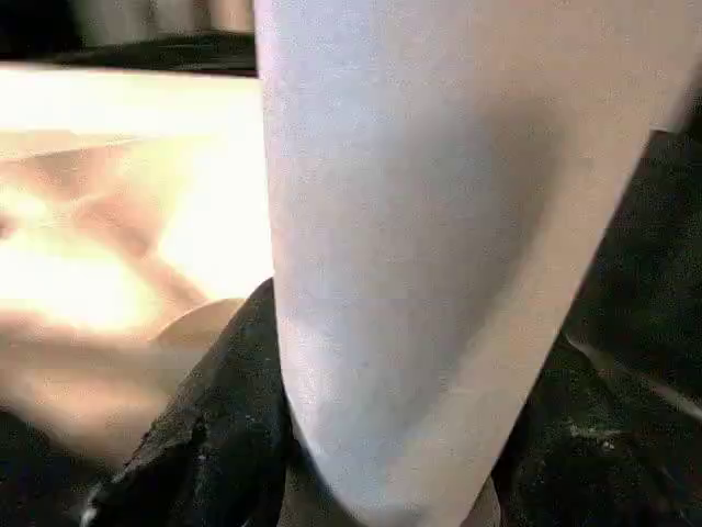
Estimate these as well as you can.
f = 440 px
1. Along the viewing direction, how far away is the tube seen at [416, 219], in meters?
0.046 meters
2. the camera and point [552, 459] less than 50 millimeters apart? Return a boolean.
false
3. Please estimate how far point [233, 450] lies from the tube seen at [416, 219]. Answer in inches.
1.6 inches
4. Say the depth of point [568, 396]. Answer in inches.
2.6 inches
